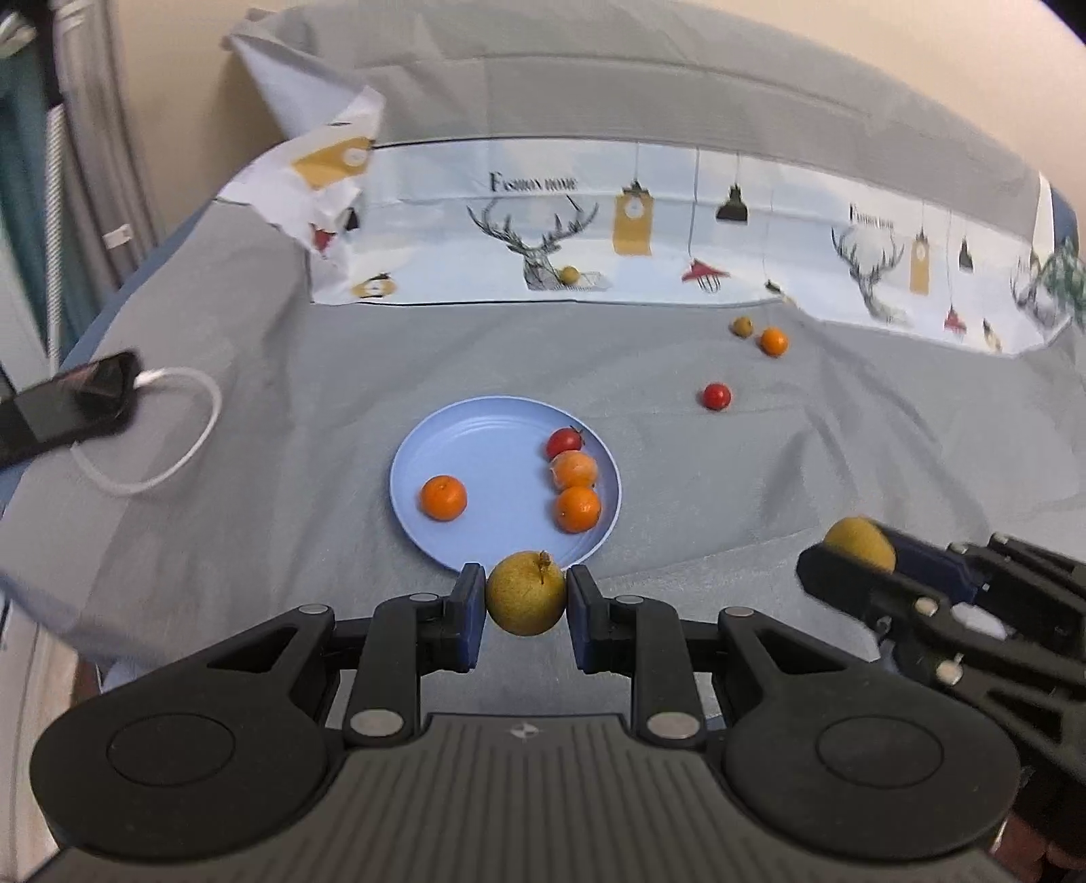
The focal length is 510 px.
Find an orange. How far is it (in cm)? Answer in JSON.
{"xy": [442, 498], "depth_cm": 39.9}
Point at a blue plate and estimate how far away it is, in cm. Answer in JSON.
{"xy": [488, 443], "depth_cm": 47.0}
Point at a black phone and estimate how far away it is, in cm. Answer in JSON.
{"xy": [100, 406], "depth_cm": 24.8}
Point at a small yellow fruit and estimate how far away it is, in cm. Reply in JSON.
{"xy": [857, 538], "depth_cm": 14.1}
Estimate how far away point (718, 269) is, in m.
0.709
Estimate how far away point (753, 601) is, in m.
0.373
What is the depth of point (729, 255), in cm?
72.8
